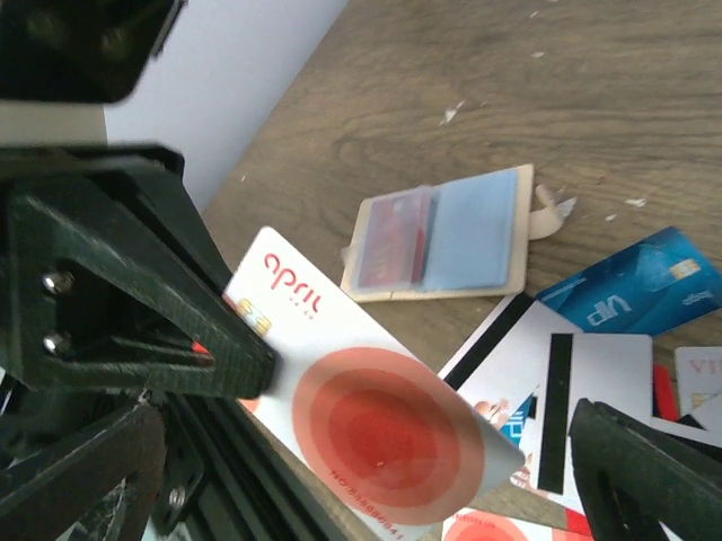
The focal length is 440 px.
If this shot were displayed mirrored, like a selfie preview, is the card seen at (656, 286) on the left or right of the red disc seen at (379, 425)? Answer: Left
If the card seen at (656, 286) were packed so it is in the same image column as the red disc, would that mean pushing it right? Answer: No
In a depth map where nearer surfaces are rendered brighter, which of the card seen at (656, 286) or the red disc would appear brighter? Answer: The red disc
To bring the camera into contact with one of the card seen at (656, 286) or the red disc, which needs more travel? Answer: The card
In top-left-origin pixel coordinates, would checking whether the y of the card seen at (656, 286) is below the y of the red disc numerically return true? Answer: Yes
